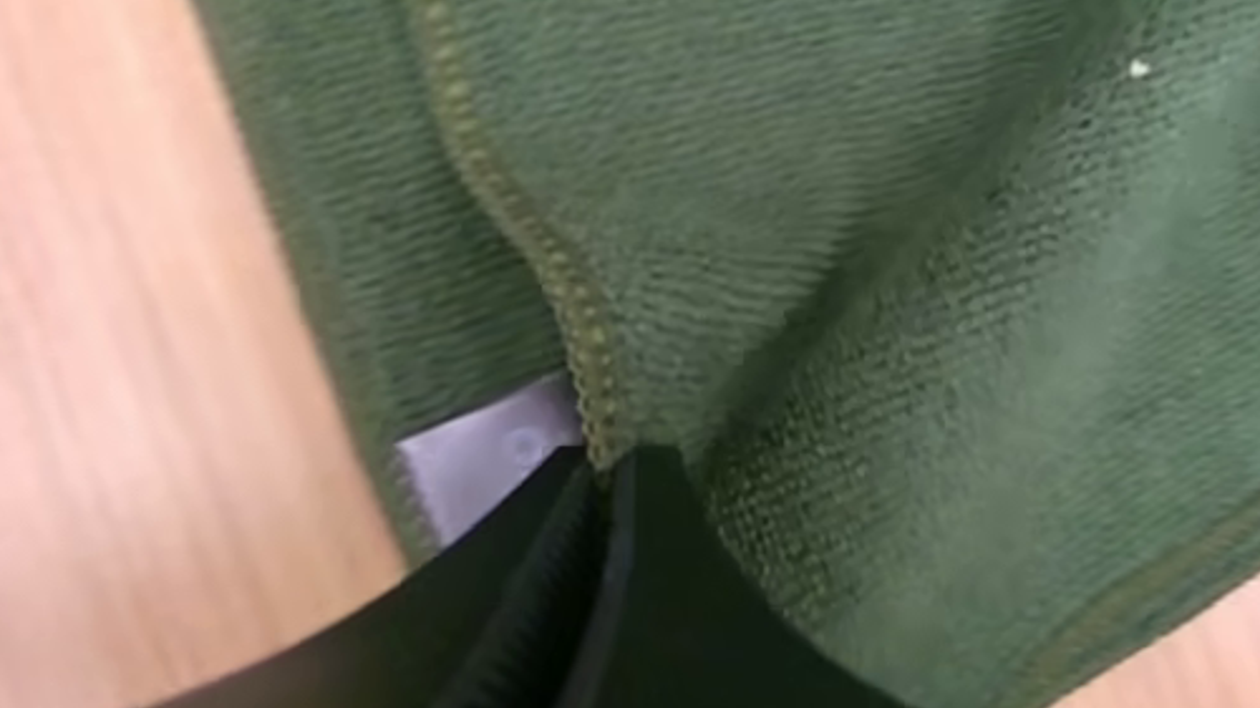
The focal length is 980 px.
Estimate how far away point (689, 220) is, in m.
0.151
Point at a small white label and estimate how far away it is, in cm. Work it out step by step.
Position in the image: (492, 452)
Opposite edges: (414, 498), (579, 415)
Apparent span = sqrt((579 - 414)^2 + (498 - 415)^2) = 185 px
True span ≈ 2.5 cm
Depth = focal length * true span / apparent span = 980 * 2.5 / 185 = 13.2 cm
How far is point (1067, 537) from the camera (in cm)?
16.4
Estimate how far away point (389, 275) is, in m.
0.137
